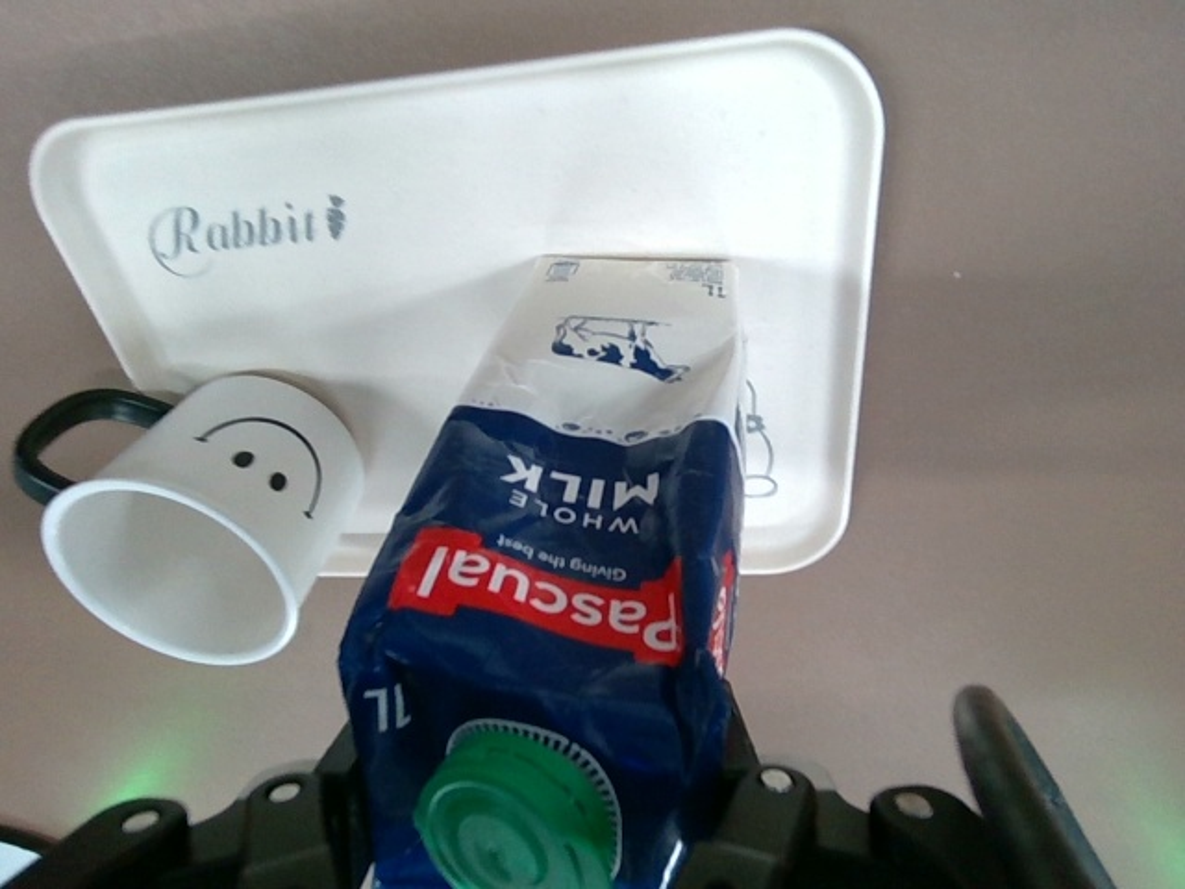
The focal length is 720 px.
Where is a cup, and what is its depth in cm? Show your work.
Position in the image: (206, 539)
Opposite edges: (135, 641), (262, 376)
Size in the image = √((262 − 135)² + (641 − 376)²) = 294 px
Physical size ≈ 11.8 cm
Depth = focal length × physical size ÷ size in the image = 720 × 11.8 ÷ 294 = 28.9 cm
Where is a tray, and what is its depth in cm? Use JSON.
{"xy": [465, 202], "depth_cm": 26.3}
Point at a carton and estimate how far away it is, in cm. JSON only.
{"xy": [573, 539], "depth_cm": 13.8}
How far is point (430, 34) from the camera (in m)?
0.23
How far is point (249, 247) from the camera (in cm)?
28.2
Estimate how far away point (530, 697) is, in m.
0.11
